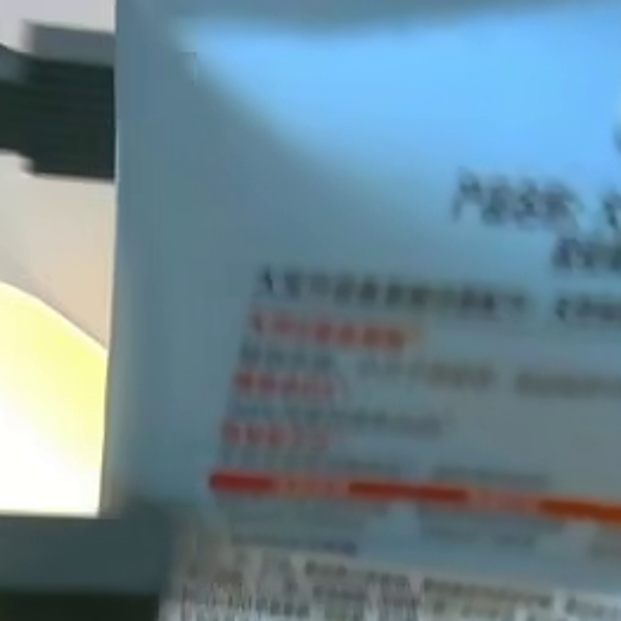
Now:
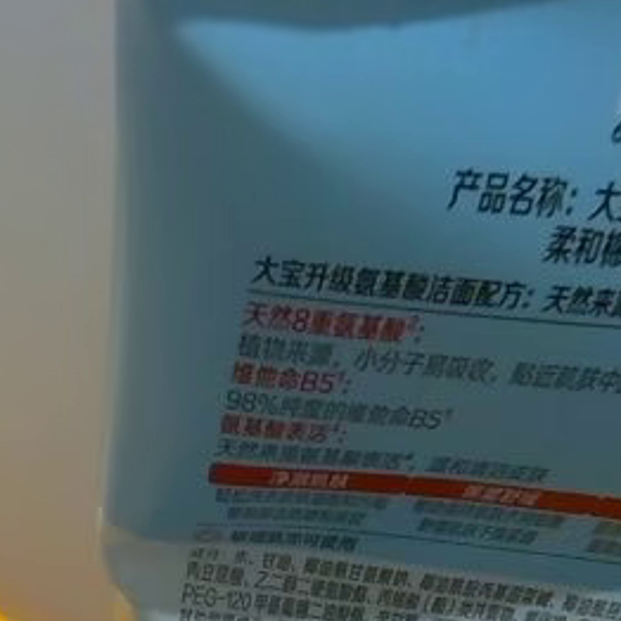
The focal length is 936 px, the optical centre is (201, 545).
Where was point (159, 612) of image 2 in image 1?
moved
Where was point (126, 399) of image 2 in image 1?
moved
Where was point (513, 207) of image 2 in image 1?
on the gripper
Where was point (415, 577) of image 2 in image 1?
moved
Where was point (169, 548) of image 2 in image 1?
moved
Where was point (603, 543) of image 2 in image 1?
on the gripper
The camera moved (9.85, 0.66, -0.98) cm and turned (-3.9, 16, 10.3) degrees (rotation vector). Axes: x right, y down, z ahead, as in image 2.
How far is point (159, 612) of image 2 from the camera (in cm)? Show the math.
Same point in image 1: it moved, so can't triangulate
Depth by eye ≈ 9.7 cm
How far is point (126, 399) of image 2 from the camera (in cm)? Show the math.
Same point in image 1: it moved, so can't triangulate
Depth by eye ≈ 8.1 cm
